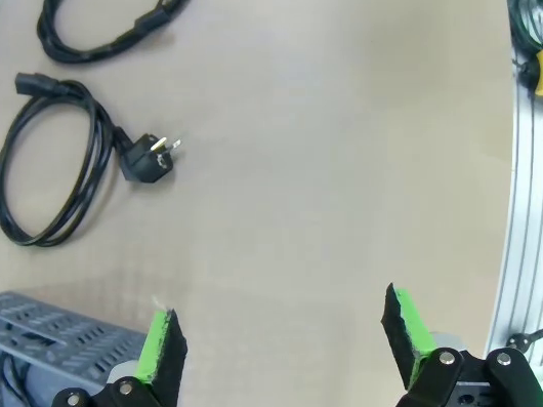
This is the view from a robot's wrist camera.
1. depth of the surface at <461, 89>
31.3 cm
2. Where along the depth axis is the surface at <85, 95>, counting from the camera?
30.4 cm
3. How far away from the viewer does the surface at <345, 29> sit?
31.7 cm
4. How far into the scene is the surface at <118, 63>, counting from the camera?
31.9 cm
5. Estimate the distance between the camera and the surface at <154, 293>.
31.1 cm
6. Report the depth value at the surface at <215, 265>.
31.1 cm
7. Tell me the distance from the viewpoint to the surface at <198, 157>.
31.4 cm
